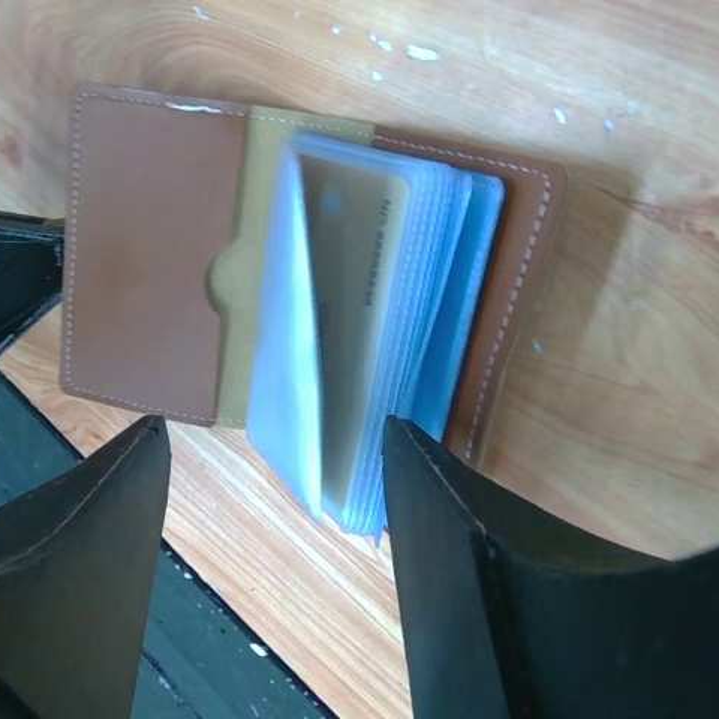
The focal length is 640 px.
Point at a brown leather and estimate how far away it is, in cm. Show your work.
Position in the image: (159, 156)
Endpoints: (127, 407), (162, 94)
Size in the image = sqrt((162 - 127)^2 + (407 - 94)^2) = 315 px
True size ≈ 10.1 cm
Depth = focal length * true size / size in the image = 640 * 10.1 / 315 = 20.5 cm
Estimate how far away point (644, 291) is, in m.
0.140
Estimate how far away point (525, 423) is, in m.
0.164
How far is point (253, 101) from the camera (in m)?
0.195
